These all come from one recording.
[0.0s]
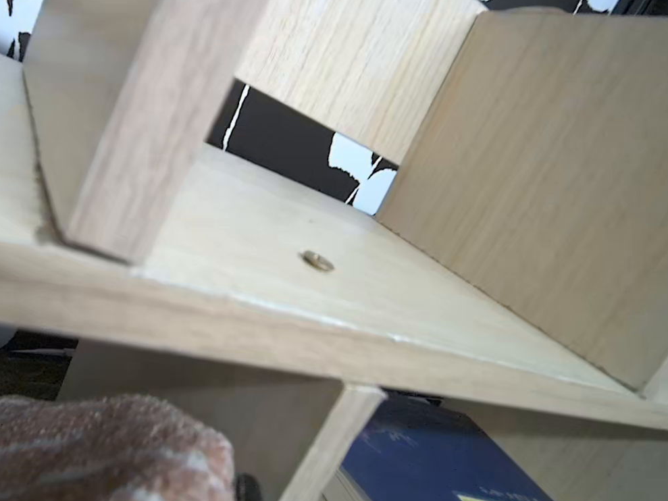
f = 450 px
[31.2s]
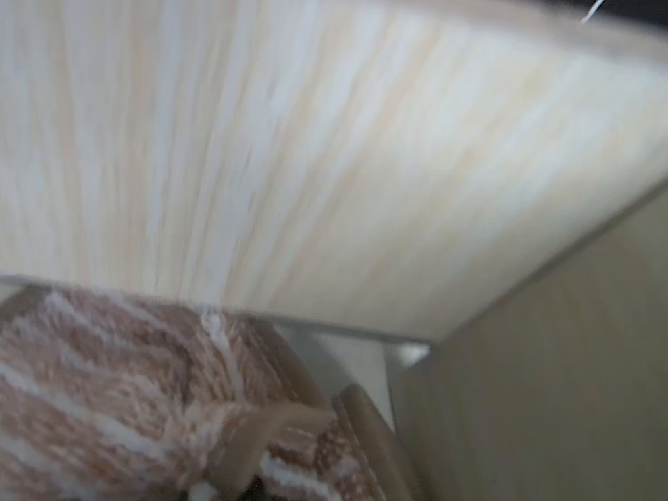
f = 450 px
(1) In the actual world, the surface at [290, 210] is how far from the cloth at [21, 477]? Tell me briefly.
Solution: Just about 74 mm.
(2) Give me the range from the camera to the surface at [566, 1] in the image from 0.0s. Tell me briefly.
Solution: Maybe 578 mm.
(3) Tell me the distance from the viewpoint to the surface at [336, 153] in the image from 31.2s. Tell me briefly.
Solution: That's 80 mm.
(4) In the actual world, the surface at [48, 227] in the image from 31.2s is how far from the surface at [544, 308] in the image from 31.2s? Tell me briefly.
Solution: Roughly 107 mm in a straight line.
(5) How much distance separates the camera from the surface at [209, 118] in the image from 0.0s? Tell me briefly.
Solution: Approximately 62 mm.
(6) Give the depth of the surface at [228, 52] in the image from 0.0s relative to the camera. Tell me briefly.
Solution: About 60 mm from the camera.
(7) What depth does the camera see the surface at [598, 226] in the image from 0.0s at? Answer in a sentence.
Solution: The camera is 217 mm from the surface at [598, 226] in the image from 0.0s.
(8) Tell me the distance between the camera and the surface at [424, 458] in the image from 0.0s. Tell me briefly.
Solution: Roughly 282 mm.
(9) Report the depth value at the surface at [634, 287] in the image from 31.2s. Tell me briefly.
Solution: It's roughly 94 mm from the lens.
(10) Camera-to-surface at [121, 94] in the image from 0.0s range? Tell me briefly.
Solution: Roughly 55 mm.
